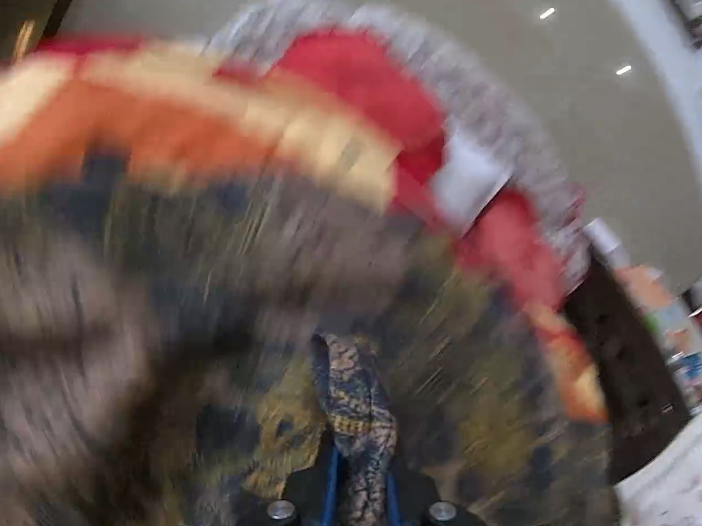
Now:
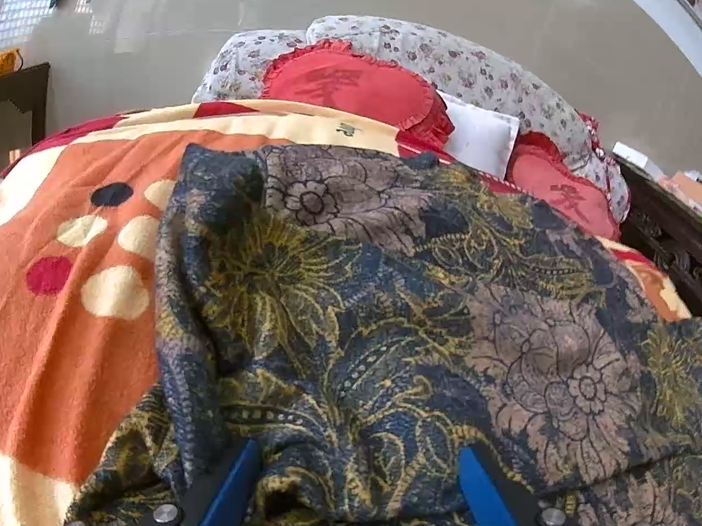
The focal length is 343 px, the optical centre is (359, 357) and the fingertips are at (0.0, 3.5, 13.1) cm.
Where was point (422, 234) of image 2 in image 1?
[391, 298]
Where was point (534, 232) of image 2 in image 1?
[485, 319]
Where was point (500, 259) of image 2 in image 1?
[448, 339]
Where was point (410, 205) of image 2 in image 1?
[392, 269]
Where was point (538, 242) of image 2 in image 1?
[484, 331]
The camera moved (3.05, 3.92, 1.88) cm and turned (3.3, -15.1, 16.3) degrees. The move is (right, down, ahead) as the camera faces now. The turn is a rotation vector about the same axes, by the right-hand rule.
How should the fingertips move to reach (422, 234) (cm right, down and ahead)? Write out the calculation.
In image 1: (391, 298)
Lens distortion: too large to triangulate
Depth ~ 20.0 cm
Right of the camera ~ 3.9 cm
Down from the camera ~ -7.7 cm
Offset = (right, down, depth) - fingertips = (3.9, -7.7, 20.0) - (0.0, 3.5, 13.1) = (3.9, -11.2, 6.9) cm
Between the fingers? no
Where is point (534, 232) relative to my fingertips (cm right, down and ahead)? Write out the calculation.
In image 1: (485, 319)
Lens distortion: too large to triangulate
Depth ~ 22.6 cm
Right of the camera ~ 13.5 cm
Down from the camera ~ -9.6 cm
Offset = (right, down, depth) - fingertips = (13.5, -9.6, 22.6) - (0.0, 3.5, 13.1) = (13.5, -13.1, 9.5) cm
Between the fingers? no
